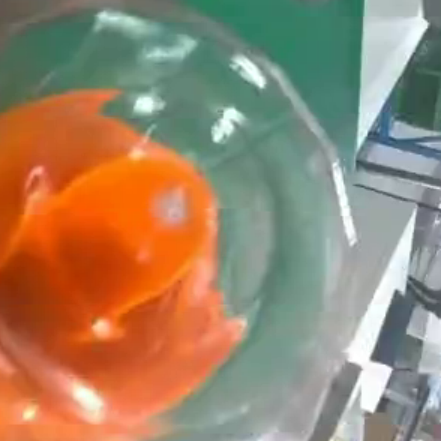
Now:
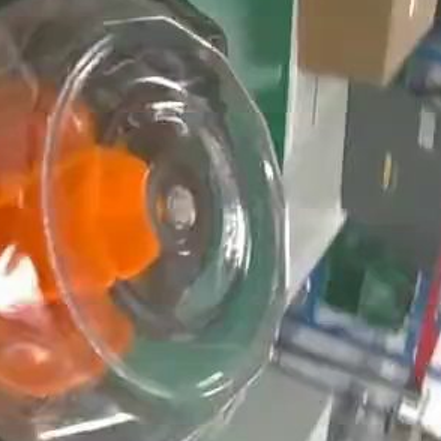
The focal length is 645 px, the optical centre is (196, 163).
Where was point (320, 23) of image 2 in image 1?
out of view
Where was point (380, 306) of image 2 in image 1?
out of view
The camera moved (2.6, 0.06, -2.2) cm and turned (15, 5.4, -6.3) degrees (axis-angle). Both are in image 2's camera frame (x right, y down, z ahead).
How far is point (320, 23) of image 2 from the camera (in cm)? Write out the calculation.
Same point in image 1: out of view, so can't triangulate
Depth by eye ~ 79.1 cm
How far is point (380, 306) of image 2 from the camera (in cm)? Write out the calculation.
Same point in image 1: out of view, so can't triangulate
Depth by eye ~ 239.7 cm
